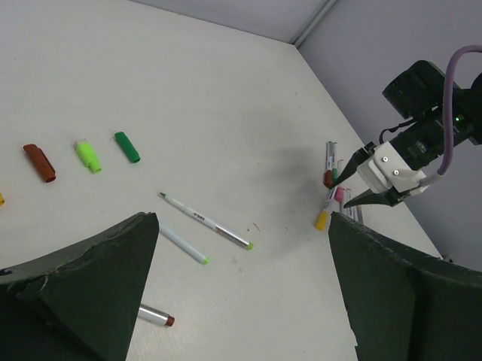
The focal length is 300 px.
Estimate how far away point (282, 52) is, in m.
0.80
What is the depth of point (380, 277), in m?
0.09
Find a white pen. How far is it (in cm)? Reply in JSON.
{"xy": [178, 241], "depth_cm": 33.1}
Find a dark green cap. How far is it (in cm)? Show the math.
Location: (124, 143)
Edge pixels: (117, 132), (137, 162)
Size in pixels = sqrt((137 - 117)**2 + (162 - 132)**2) = 36 px
Physical size ~ 4.4 cm
Distance from the camera = focal length * physical size / size in pixels = 300 * 4.4 / 36 = 36.7 cm
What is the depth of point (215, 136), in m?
0.47
